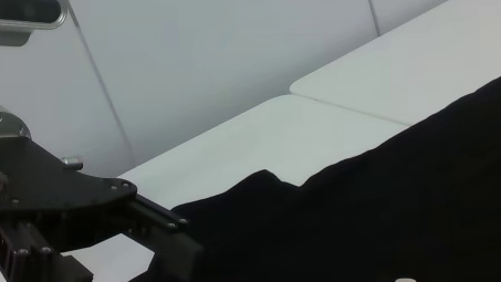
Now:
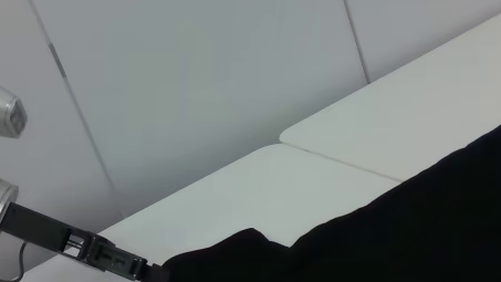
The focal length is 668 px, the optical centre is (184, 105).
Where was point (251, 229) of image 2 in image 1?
[264, 170]
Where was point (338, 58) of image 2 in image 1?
[349, 11]
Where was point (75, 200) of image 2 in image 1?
[90, 149]
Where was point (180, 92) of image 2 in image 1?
[193, 44]
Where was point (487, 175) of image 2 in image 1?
[494, 117]
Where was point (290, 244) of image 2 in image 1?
[300, 184]
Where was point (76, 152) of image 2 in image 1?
[91, 102]
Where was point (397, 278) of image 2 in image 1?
[405, 211]
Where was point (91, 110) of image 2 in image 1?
[105, 61]
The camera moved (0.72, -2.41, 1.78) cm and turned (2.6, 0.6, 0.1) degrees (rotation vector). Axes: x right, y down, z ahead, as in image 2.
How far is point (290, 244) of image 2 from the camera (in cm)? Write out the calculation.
Same point in image 1: (300, 184)
Lens distortion: small
Corrected for the turn = (300, 184) rotated by (-2.6, -0.6, -0.1) degrees = (294, 215)
Disparity in y = 215 - 244 = -29 px
Pixels from centre = 215 - 105 = 110 px
Depth = (focal length · move down - pixels from centre · move ahead) / disparity = (668 · (-2.41) - 110 · 1.78) / (-29) = (-1609.88 - 195.8) / (-29) = -1805.68 / (-29) = 62.3 cm
